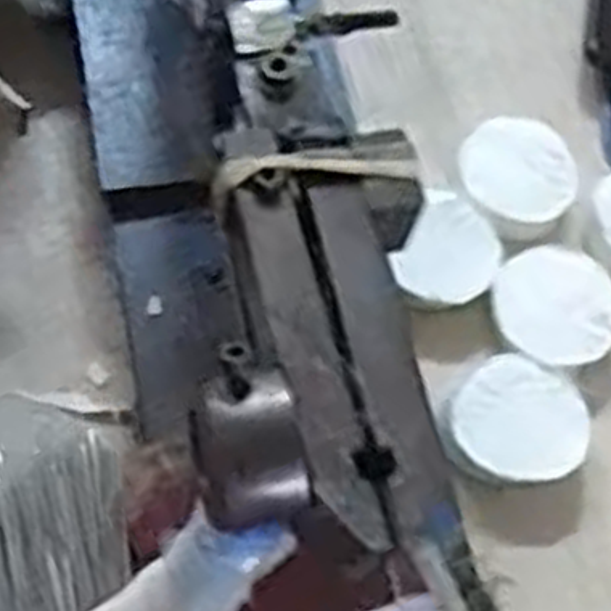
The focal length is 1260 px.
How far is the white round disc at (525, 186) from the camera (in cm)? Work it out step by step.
Edge pixels: (517, 117), (517, 242)
Real span: about 5.1 cm
Span in pixels = 242 - 117 = 125 px
Distance = focal length * real span / span in pixels = 1260 * 5.1 / 125 = 51.4 cm
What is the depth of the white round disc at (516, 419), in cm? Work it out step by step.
Edge pixels: (441, 419), (591, 419)
Real span: about 5.4 cm
Span in pixels = 591 - 441 = 150 px
Distance = focal length * real span / span in pixels = 1260 * 5.4 / 150 = 45.4 cm
